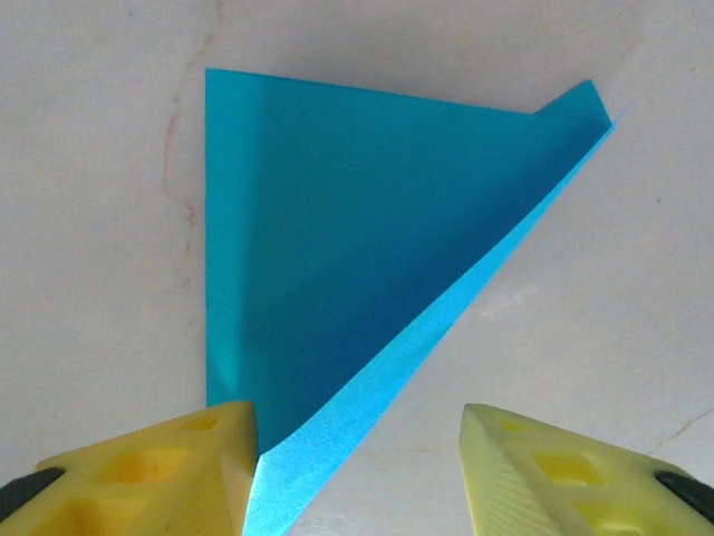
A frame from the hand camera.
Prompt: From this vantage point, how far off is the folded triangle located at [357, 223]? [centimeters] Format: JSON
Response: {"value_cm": 10.3}

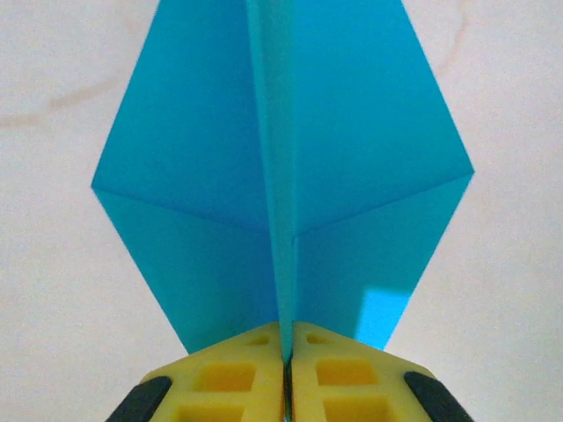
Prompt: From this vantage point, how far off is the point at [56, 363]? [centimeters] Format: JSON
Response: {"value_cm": 14.1}

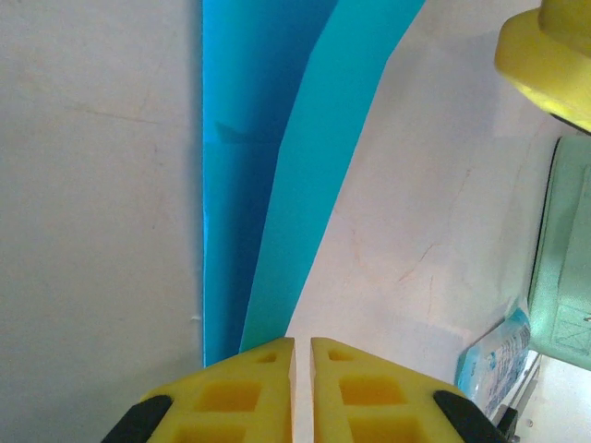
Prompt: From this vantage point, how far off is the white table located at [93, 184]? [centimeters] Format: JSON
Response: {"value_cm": 6.2}

